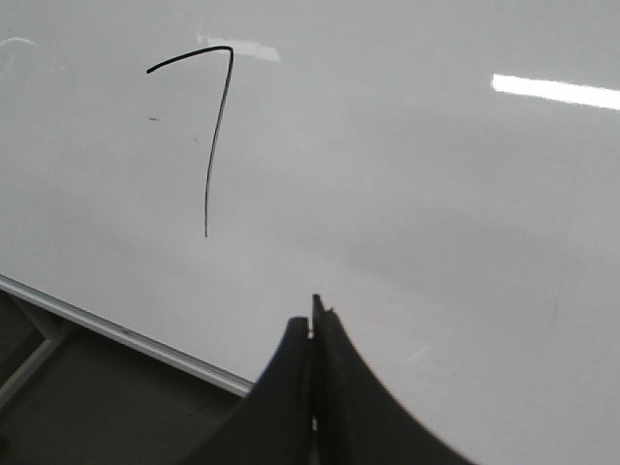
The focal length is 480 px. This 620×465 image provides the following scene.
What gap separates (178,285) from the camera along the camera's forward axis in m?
0.422

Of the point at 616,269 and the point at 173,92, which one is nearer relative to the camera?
the point at 616,269

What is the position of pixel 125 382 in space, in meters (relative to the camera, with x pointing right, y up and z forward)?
(-0.437, -0.387, 1.158)

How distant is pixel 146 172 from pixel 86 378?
0.947 m

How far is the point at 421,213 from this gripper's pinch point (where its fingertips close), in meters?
0.231

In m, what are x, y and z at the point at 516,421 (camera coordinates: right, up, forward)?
(0.135, -0.129, 0.310)

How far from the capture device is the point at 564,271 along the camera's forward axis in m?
0.297

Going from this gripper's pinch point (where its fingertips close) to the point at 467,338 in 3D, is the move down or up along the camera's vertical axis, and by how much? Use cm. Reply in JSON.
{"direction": "down", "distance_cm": 4.8}

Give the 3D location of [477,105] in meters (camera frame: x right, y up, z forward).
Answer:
(0.110, 0.075, 0.311)

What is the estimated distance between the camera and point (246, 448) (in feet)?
0.212

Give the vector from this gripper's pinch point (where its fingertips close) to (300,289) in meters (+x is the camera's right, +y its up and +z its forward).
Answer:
(-0.008, -0.021, 0.258)

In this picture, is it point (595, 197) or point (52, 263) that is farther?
point (52, 263)

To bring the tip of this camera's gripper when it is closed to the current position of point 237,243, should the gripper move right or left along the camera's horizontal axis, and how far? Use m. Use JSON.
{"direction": "left", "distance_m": 0.061}

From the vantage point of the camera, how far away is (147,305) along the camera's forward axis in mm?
433

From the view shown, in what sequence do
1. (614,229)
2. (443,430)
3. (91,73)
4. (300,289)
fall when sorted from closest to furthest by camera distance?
(614,229), (443,430), (300,289), (91,73)

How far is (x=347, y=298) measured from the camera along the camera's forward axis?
35.9 cm

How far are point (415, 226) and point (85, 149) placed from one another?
322 millimetres

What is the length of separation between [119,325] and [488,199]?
0.332 metres

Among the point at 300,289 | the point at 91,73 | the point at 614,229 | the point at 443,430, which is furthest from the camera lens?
the point at 91,73

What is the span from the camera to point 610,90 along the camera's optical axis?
0.281 metres

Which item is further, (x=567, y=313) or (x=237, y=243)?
(x=237, y=243)

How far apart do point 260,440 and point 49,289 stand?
47.8 cm

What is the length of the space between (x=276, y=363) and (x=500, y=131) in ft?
0.870

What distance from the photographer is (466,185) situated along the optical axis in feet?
1.037

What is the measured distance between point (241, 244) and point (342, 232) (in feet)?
0.300

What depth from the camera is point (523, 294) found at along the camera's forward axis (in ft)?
1.010

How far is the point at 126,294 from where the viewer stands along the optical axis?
0.440 m
